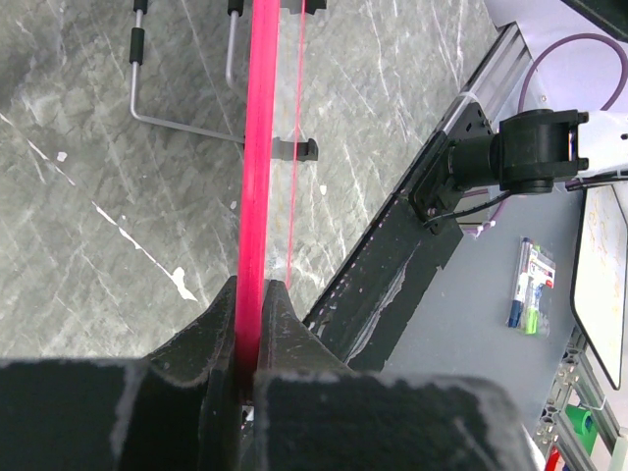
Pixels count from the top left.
If I'm looking through this camera, how far away is point (435, 89)? [cm] Number only. 56.5
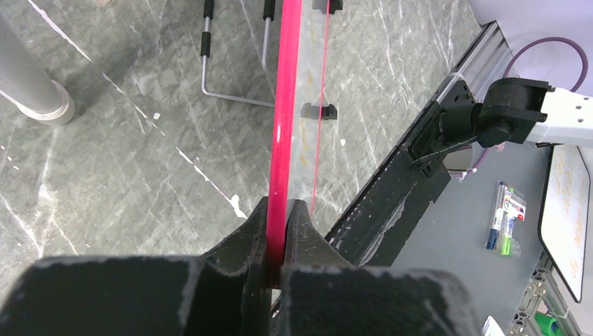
If I'm looking through this camera, how far away is point (92, 194)? [cm] Number only. 28.7
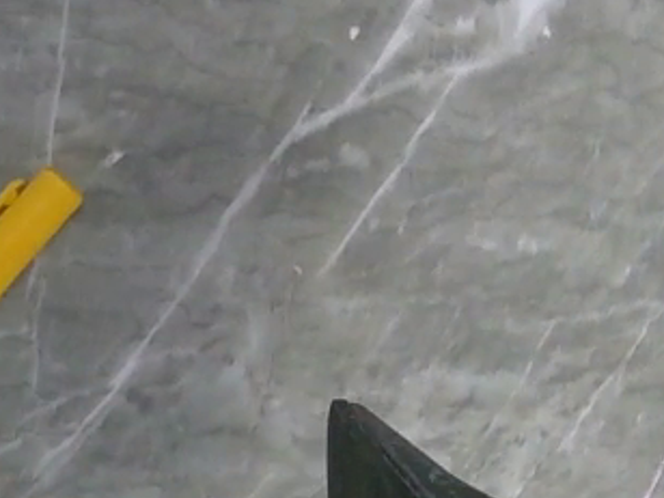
If I'm looking through this camera, how far away is point (406, 287)? [cm] Number only. 25.0
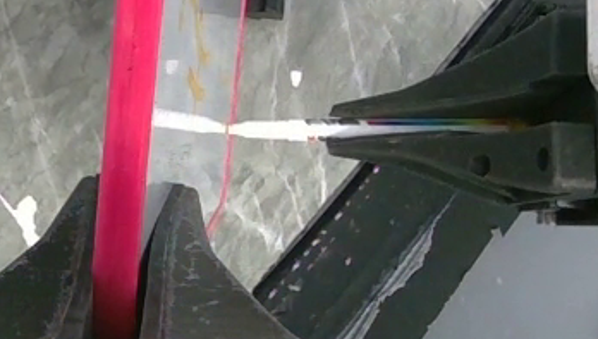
If I'm looking through this camera, how far away is point (105, 234)? [cm] Number only. 9.2
